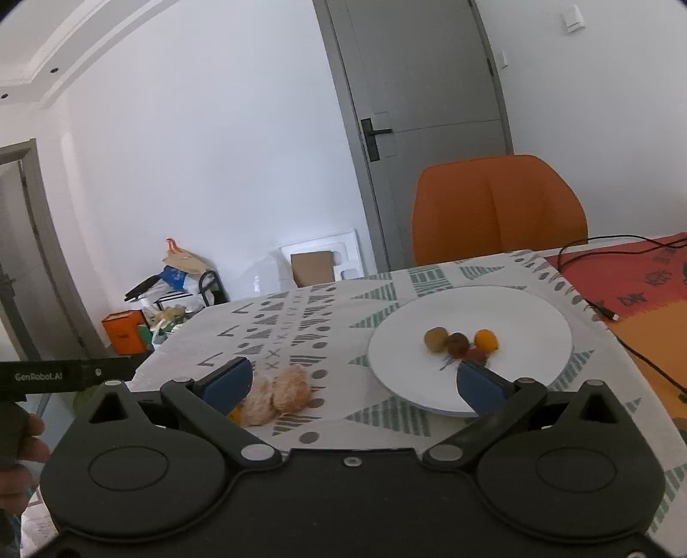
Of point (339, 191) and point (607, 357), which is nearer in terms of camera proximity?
point (607, 357)

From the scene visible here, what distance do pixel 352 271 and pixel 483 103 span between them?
1.199 metres

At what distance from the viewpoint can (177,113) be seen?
5.135 feet

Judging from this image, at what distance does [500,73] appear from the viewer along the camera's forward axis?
1.297m

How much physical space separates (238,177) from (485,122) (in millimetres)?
1417

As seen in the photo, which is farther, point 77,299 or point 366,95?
point 77,299

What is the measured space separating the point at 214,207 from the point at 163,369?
1.582m

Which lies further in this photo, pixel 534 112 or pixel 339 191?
pixel 339 191

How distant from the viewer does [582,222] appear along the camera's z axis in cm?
64.4

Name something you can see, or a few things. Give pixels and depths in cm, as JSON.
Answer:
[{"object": "white plate", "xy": [524, 309], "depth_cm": 32.1}, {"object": "orange chair", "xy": [498, 206], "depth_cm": 75.7}]

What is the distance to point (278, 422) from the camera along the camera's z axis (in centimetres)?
29.4

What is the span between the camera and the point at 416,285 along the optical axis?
0.501 metres

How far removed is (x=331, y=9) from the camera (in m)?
1.262

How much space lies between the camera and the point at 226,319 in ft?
1.825

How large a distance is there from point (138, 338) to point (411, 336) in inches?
94.01

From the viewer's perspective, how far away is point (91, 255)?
2.005m

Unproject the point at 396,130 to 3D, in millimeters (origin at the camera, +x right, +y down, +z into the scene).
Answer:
(230, -800, 1528)

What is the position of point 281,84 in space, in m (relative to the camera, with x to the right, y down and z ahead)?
(-0.389, -1.091, 1.478)
